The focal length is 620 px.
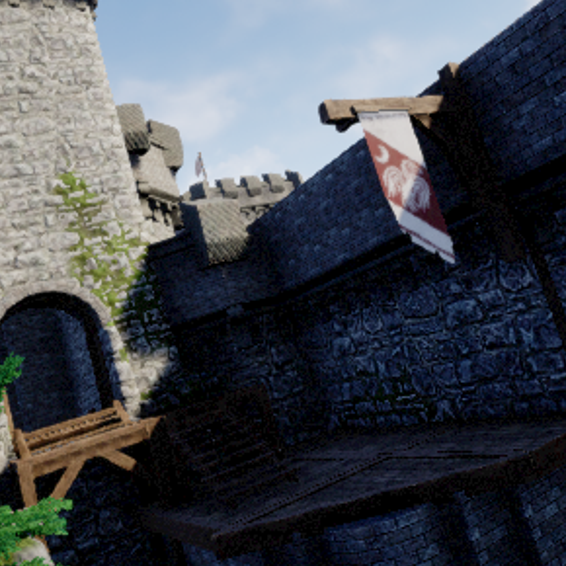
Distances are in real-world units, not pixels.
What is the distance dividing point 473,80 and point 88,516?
13605mm

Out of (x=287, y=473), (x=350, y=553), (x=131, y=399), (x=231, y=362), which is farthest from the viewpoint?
(x=231, y=362)

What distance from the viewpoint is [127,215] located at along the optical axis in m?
19.3

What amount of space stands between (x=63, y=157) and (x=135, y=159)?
5.85 metres

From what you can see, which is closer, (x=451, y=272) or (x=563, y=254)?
(x=563, y=254)

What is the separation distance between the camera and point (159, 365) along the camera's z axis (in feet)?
61.2

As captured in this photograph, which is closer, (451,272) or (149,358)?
(451,272)

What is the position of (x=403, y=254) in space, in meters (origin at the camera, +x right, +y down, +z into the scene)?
(2.82, -0.69, 14.40)

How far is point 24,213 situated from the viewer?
17914 mm

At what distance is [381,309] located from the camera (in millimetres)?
16157

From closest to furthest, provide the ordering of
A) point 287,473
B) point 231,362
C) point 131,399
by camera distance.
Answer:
1. point 287,473
2. point 131,399
3. point 231,362

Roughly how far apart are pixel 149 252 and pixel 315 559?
11.3 m

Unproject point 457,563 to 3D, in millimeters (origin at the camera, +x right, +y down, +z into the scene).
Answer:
(2791, 4397, 10093)

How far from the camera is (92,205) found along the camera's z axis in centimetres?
1885

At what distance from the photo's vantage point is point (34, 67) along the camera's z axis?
19000 mm

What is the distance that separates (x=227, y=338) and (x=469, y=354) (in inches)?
313

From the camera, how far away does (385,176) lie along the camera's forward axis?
10042mm

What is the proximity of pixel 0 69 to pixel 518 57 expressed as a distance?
14971 millimetres

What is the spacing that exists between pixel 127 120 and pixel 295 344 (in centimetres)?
1110

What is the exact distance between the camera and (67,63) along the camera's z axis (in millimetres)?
19510

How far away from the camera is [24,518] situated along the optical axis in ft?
31.8

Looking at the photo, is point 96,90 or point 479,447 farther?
point 96,90

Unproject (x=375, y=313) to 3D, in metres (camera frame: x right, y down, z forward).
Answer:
(2.47, 0.75, 16.41)
